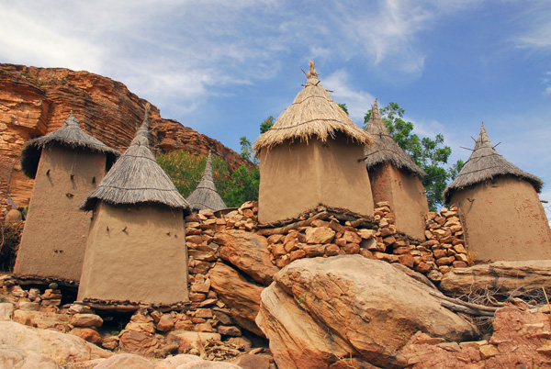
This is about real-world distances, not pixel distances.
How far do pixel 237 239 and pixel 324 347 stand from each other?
3.32m

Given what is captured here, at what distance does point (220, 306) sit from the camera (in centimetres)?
870

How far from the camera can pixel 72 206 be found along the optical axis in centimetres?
1076

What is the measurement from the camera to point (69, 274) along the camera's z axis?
406 inches

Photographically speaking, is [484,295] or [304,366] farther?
[484,295]

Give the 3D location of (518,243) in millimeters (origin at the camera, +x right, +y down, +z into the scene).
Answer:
(4868, 1187, 8523)

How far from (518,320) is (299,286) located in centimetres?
287

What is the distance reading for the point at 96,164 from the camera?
11.6 meters

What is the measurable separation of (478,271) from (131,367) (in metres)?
5.96

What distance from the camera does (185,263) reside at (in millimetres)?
8984

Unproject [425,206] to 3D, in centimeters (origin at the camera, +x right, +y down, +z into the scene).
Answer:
(346, 52, 981)

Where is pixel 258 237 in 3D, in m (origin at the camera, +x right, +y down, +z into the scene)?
(-0.34, 1.06, 8.51)

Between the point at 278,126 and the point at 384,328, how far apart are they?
4687 millimetres

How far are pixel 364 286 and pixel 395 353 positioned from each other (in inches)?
36.4

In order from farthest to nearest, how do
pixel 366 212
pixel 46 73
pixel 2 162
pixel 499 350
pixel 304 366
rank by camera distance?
pixel 46 73 > pixel 2 162 > pixel 366 212 > pixel 304 366 > pixel 499 350

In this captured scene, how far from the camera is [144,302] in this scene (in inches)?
325

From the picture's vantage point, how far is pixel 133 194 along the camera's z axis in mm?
8922

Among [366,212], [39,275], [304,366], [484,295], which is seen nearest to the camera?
[304,366]

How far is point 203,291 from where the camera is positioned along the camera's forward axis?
8797mm

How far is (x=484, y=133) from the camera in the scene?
10477 mm

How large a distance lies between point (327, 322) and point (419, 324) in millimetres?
1220

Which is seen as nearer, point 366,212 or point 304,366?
point 304,366

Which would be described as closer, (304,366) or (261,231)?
(304,366)
